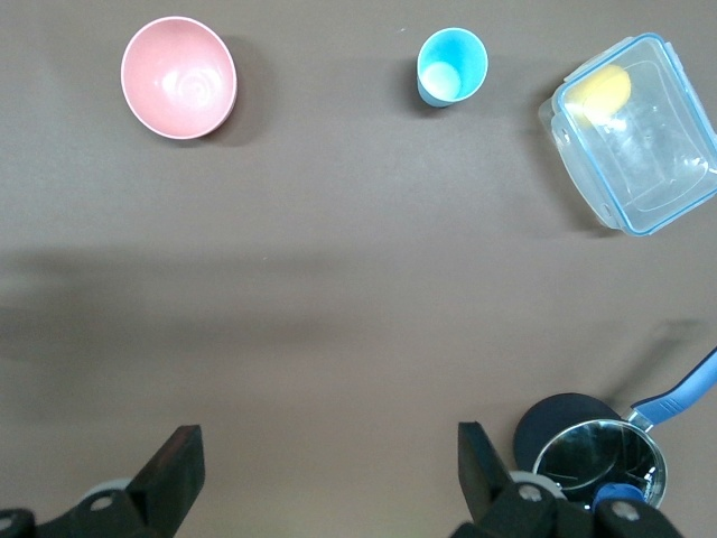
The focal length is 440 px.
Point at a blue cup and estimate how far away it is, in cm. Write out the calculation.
Pixel: (452, 56)
Endpoints: (452, 28), (452, 103)
Span in the image = 103 - 28 = 75 px
Actual span: about 8.8 cm
Depth = focal length * actual span / span in the image = 440 * 8.8 / 75 = 51.6 cm
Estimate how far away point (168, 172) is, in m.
0.566
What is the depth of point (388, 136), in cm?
55.6
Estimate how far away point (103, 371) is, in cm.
61.5
